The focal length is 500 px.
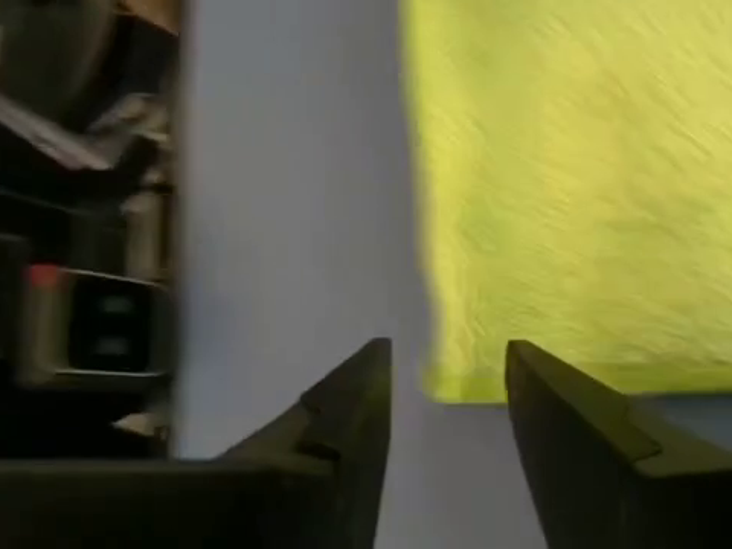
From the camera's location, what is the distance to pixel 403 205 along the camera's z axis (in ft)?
0.535

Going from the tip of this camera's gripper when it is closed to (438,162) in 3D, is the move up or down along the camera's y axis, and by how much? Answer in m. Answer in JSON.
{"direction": "up", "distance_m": 0.054}

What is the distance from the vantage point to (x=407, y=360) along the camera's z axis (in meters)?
0.145

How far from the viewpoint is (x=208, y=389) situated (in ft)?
0.686

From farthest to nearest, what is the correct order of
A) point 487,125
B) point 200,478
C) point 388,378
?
point 487,125 → point 388,378 → point 200,478

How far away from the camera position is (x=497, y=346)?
0.127 metres

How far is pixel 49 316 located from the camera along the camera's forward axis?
199mm

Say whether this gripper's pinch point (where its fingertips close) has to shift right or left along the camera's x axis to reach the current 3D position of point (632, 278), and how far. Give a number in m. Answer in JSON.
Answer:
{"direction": "right", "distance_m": 0.043}

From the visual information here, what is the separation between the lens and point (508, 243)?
13.2 centimetres

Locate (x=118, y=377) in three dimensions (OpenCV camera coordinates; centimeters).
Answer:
(-10.2, 4.3, 20.9)

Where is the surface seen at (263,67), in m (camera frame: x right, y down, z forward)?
(-0.051, -0.103, 0.250)

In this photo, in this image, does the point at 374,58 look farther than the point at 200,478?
Yes

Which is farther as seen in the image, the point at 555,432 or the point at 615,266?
the point at 615,266

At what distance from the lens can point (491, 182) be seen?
140mm

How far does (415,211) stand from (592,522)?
11.0 centimetres

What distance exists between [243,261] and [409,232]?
0.294 feet

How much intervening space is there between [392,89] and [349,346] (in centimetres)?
9.5

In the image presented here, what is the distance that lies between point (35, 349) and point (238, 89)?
0.505 feet

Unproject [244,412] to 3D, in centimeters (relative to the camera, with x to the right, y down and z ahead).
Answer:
(-4.6, 5.2, 18.9)

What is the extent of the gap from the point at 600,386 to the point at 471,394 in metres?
0.055

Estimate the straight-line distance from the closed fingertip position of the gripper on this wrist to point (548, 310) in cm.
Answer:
3.2

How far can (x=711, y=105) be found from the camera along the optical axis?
4.16 inches

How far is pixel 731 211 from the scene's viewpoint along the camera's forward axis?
98mm

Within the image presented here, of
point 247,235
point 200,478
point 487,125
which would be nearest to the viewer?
point 200,478

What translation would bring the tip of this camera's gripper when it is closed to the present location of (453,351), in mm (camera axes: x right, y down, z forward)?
(7, 2, 27)

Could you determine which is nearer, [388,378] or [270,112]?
[388,378]

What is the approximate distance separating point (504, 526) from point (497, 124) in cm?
10.9
